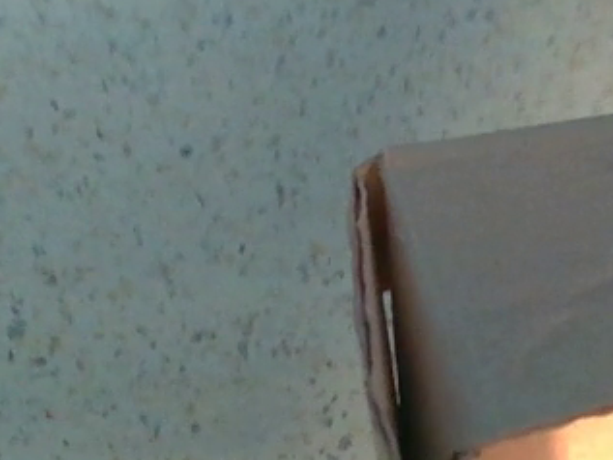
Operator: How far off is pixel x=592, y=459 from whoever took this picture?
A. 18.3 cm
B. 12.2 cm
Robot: B.
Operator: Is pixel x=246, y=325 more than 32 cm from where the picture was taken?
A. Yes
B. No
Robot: B.
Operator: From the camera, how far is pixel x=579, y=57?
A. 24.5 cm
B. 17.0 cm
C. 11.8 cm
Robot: A.
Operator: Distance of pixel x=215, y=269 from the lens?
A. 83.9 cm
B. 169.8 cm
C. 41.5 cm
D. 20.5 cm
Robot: D.
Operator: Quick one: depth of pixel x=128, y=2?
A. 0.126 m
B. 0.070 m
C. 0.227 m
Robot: C.
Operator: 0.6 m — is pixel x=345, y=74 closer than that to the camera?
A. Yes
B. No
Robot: A.
